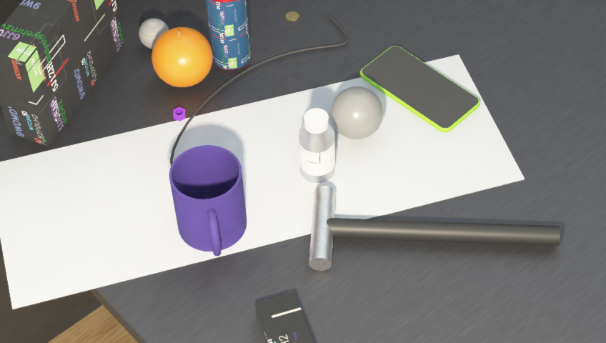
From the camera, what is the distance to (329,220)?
1504mm

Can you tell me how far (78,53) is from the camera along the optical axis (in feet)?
5.340

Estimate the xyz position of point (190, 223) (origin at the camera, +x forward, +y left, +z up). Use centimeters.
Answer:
(147.4, 13.4, -6.2)

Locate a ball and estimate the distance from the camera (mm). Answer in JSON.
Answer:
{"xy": [356, 113], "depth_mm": 1567}

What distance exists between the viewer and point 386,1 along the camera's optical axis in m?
1.787

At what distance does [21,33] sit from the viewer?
153.6 centimetres

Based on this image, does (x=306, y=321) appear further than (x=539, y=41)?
No

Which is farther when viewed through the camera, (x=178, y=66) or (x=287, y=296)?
(x=178, y=66)

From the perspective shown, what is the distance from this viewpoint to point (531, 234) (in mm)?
1485

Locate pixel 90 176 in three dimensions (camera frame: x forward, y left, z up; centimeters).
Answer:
(159.2, 27.3, -0.6)

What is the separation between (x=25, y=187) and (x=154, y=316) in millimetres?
267

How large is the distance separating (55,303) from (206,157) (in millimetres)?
998

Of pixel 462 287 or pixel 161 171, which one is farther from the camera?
pixel 161 171

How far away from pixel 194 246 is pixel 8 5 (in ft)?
1.889

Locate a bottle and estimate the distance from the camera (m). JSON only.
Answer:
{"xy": [316, 147], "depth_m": 1.520}

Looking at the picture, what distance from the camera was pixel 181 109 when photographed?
1.650 metres

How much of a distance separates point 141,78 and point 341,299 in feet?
1.492

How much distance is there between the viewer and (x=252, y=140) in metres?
1.623

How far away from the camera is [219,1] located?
1605 mm
